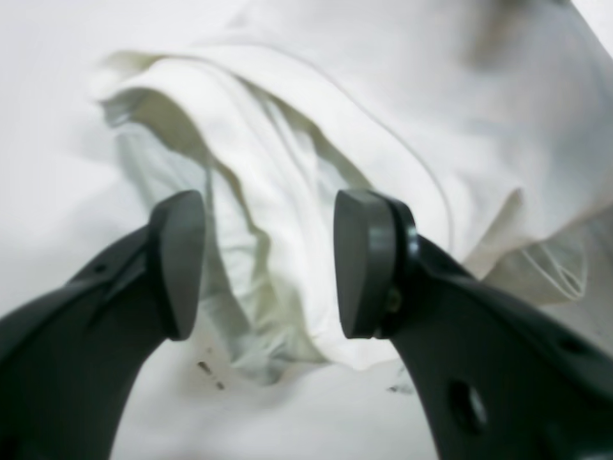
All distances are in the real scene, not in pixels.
**Question:** Based on this photo, what's the distance between the spot at pixel x=85, y=181 and the spot at pixel x=457, y=442? No need to be exact.
**Answer:** 11 in

**Question:** Based on this photo, what's the distance between the spot at pixel x=419, y=287 and the spot at pixel x=360, y=33? No need to be exact.
**Answer:** 8 in

**Question:** Based on this photo, what's the distance between the spot at pixel x=314, y=415 and the spot at pixel x=445, y=107? No need to be exact.
**Answer:** 8 in

**Question:** How far back from the lens is the spot at pixel x=314, y=415? No need to be exact.
**Answer:** 9 in

**Question:** Along the viewing direction, how far away is the spot at pixel x=492, y=137? No need to be exact.
**Answer:** 9 in

